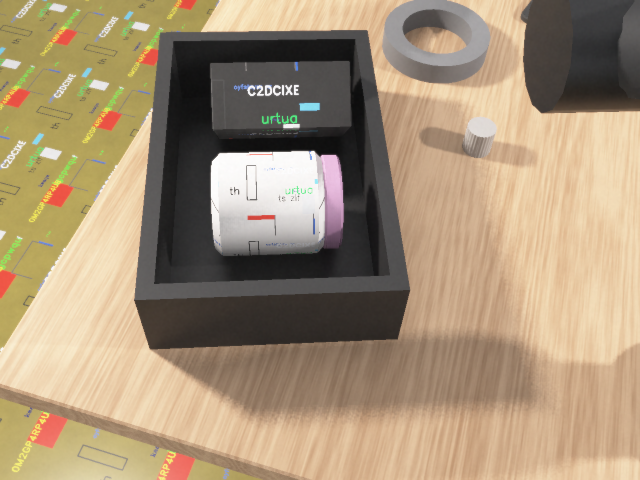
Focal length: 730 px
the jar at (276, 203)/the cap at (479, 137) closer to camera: the jar
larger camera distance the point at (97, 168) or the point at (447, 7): the point at (97, 168)
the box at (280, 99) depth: 25.4 in
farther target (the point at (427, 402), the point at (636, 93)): the point at (427, 402)
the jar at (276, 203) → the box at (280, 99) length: 4.6 in
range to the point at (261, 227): 22.9 in
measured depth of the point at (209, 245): 25.4 in
